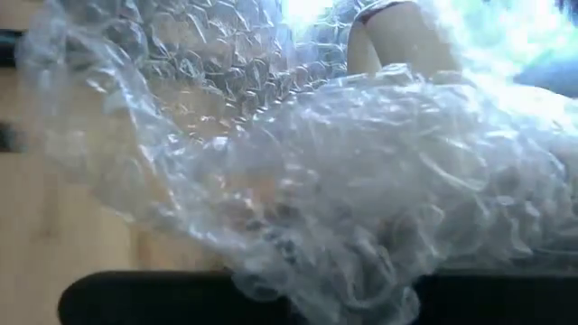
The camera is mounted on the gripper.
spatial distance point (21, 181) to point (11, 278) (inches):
4.9
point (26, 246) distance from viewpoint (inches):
14.3
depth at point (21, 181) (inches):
15.4
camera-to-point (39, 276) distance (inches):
13.9
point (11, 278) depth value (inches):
13.6
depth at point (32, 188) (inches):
15.4
